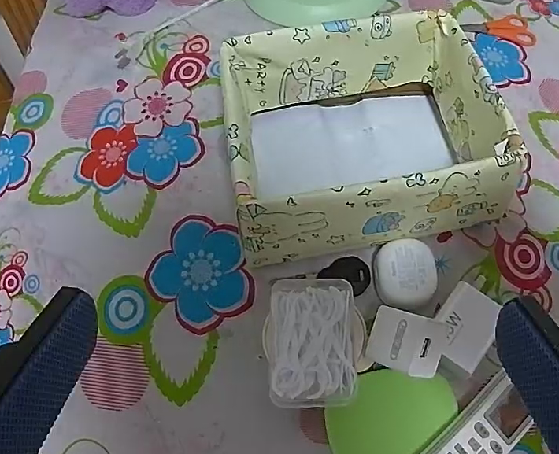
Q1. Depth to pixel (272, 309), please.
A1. About 33.1 centimeters from the camera.

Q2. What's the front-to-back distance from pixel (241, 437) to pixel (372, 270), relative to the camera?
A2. It's 5.3 centimeters farther away.

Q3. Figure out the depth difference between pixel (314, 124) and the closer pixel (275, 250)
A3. Estimated 7.9 centimeters.

